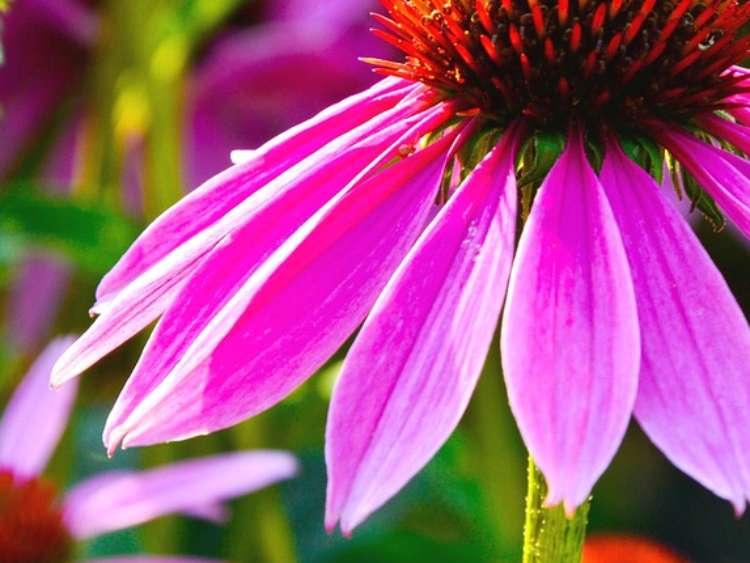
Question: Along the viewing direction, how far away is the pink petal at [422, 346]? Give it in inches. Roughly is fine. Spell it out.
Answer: Nine inches.

